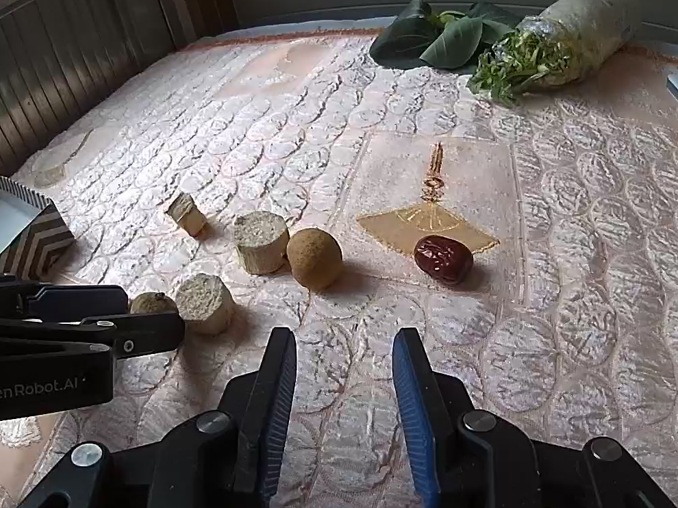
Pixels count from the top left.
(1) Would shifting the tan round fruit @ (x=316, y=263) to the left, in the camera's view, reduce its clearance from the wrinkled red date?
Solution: no
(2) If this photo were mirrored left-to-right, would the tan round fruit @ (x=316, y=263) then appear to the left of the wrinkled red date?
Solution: no
